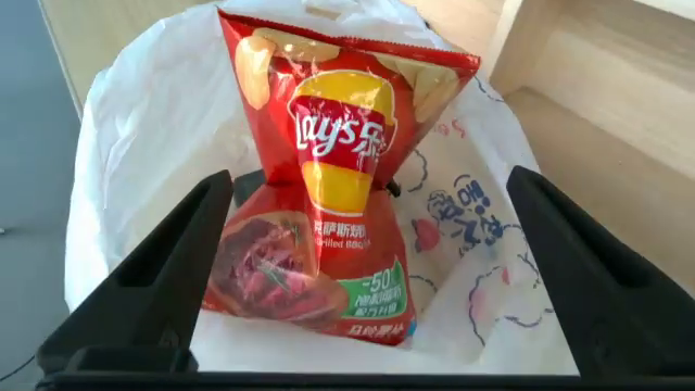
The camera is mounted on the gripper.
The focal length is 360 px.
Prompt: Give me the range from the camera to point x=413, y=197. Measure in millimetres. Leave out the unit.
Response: 290

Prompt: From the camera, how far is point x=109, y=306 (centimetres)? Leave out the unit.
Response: 6.9

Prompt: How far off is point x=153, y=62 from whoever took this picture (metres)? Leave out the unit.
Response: 0.224

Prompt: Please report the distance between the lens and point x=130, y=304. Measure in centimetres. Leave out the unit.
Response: 7.0

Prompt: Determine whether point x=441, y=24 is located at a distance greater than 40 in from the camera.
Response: No.

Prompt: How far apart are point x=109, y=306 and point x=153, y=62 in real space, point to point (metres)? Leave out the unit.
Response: 0.202

